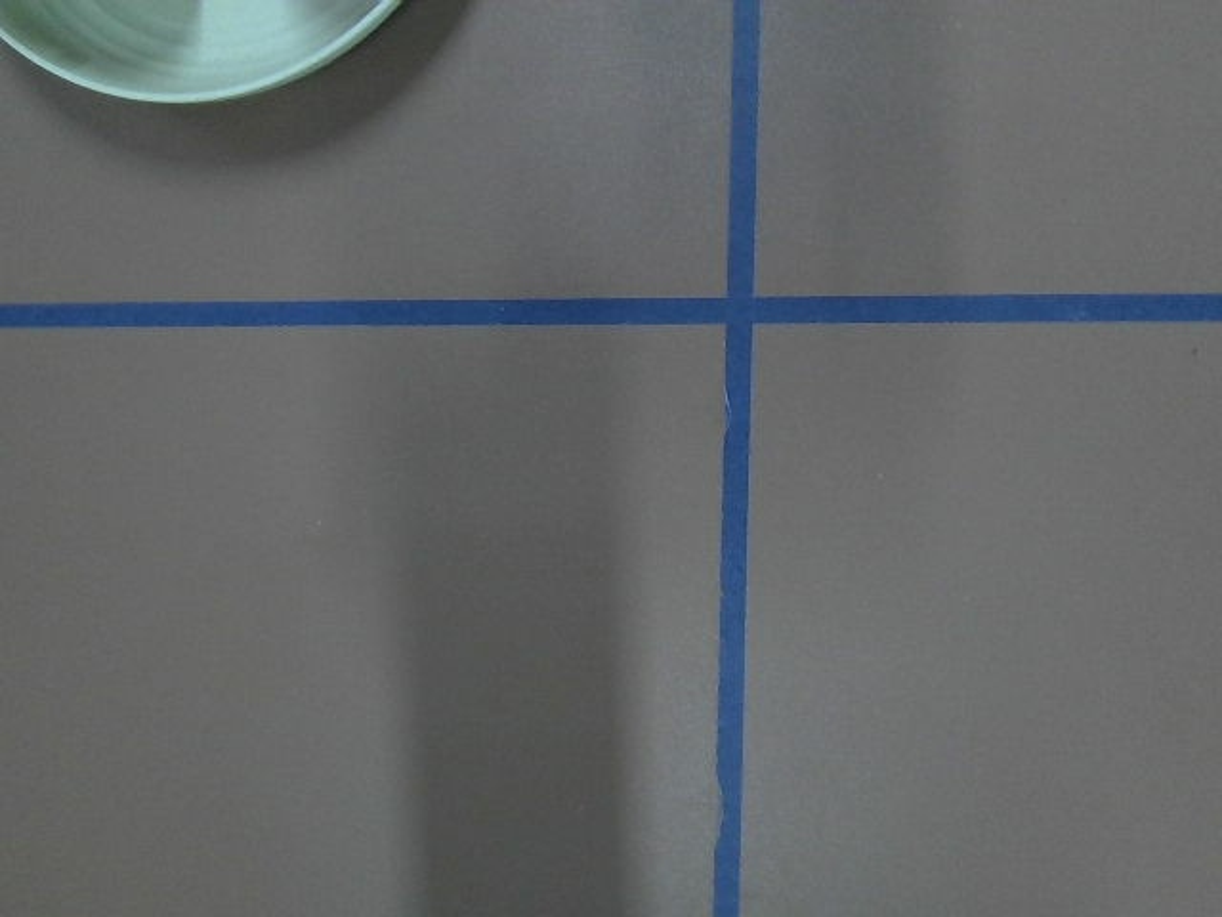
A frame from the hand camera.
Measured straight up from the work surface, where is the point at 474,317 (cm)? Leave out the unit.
0.0

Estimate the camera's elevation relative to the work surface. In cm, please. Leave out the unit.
34.2

